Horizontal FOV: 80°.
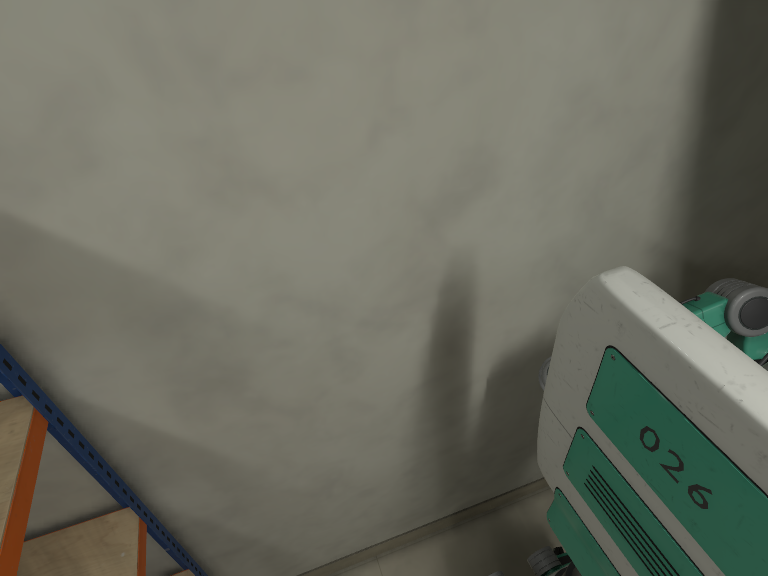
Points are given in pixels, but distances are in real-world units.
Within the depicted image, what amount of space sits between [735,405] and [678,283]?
0.98m

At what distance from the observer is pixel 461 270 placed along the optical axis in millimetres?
910

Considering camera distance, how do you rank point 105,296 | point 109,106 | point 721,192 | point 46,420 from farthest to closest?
point 721,192 > point 46,420 > point 105,296 > point 109,106

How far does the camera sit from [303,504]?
1317mm

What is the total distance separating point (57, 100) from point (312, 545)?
1481 mm

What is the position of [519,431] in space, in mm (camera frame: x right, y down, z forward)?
(448, 474, 1512)

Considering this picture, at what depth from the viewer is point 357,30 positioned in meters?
0.56

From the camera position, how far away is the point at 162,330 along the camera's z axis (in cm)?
75.3

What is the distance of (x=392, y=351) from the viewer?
1.00 meters

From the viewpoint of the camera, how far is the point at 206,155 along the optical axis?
59.8cm

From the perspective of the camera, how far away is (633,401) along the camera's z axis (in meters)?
0.54

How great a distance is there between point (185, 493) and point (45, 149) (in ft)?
2.78

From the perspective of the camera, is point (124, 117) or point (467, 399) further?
point (467, 399)

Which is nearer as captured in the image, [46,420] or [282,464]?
[46,420]

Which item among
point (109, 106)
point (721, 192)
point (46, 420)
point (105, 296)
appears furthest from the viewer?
point (721, 192)

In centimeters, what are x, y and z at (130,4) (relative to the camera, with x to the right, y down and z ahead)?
(-26.3, -29.4, 47.4)

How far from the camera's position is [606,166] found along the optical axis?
2.835ft

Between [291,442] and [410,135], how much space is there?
770 mm

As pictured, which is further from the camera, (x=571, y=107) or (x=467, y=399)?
(x=467, y=399)

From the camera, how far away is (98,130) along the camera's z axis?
0.54 m

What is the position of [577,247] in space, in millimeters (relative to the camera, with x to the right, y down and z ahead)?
(419, -88, 991)

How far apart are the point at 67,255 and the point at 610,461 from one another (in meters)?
0.80

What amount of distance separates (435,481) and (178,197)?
4.205ft
